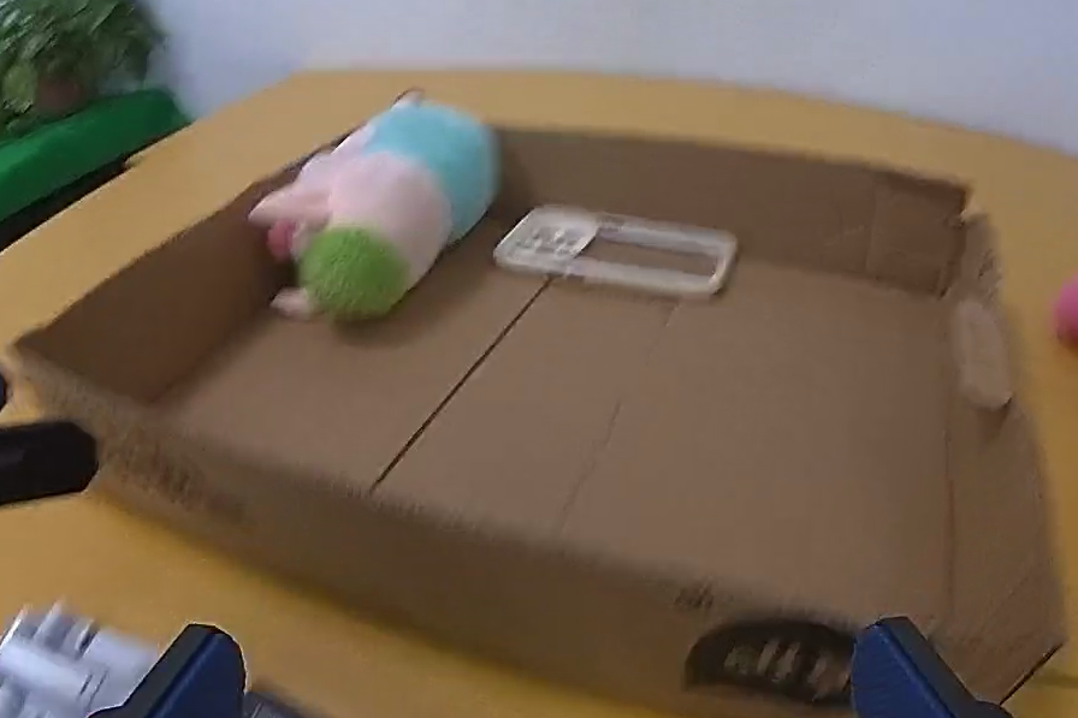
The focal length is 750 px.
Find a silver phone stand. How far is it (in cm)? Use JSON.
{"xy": [51, 677], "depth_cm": 23.8}
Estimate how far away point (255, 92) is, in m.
1.027
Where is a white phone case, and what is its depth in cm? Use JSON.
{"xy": [616, 250], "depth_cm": 48.8}
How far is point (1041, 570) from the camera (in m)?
0.185
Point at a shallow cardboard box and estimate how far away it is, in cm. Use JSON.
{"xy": [424, 539], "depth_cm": 23.5}
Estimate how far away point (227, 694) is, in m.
0.099
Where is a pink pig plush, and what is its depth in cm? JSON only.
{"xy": [388, 226], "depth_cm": 40.9}
